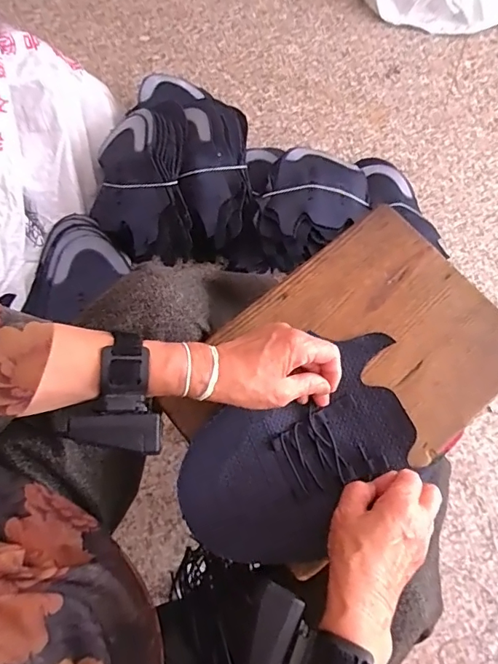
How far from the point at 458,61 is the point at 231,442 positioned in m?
1.098

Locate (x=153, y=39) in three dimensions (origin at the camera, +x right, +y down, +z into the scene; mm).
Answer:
(-221, -674, 1084)

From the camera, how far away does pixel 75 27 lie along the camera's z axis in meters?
1.105

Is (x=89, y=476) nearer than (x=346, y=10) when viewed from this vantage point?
Yes

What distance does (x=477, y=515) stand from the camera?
82.5cm

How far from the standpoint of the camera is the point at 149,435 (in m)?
0.362

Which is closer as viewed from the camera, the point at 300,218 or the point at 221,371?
the point at 221,371

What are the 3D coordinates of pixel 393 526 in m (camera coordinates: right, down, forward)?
(0.110, 0.148, 0.357)

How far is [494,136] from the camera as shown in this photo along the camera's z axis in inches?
41.12

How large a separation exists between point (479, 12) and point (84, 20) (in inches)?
36.07

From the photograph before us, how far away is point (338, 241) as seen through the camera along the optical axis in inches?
20.20

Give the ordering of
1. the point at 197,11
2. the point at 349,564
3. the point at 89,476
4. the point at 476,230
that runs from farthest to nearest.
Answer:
the point at 197,11 > the point at 476,230 > the point at 89,476 > the point at 349,564

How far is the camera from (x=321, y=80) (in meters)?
1.066

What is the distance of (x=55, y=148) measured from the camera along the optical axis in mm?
831

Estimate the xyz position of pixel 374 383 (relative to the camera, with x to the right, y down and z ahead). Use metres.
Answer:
(0.125, 0.051, 0.468)

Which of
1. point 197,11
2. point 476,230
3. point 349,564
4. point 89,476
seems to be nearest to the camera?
point 349,564

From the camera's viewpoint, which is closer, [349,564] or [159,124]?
[349,564]

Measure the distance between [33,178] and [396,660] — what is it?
86.9 cm

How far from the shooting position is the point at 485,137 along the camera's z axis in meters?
1.042

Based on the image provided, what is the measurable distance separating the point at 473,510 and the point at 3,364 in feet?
2.665

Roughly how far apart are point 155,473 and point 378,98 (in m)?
0.932

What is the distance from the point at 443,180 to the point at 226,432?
2.740 feet

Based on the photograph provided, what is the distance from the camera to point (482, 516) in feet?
2.703
